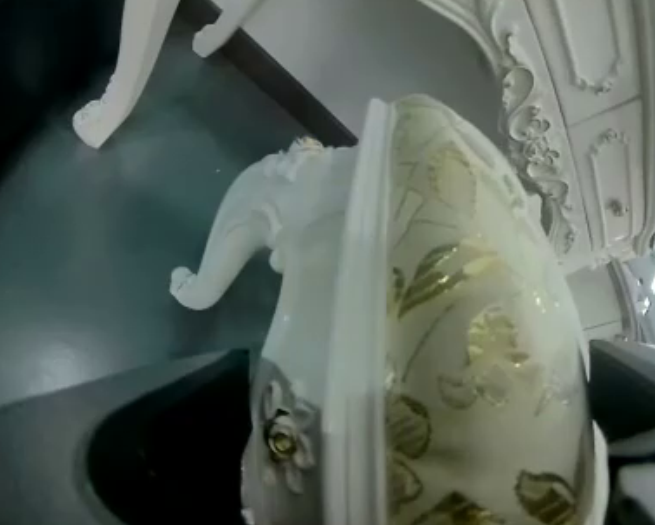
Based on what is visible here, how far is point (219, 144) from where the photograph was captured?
70.3 cm

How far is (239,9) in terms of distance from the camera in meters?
0.582

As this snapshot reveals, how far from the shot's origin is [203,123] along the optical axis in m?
0.680

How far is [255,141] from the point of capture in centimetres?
80.1

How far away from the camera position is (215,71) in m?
0.750

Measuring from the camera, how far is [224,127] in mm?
730

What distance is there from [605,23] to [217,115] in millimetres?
1129

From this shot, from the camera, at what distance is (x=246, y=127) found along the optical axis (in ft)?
2.604

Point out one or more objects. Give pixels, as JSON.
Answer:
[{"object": "curled white stool leg", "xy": [226, 246]}, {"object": "cushion", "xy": [466, 376]}]

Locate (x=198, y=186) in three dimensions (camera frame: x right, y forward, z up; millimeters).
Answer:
(-320, 634, 173)

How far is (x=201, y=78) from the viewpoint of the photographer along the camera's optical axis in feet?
2.308

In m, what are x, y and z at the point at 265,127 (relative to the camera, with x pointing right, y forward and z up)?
(-0.230, 0.854, 0.446)
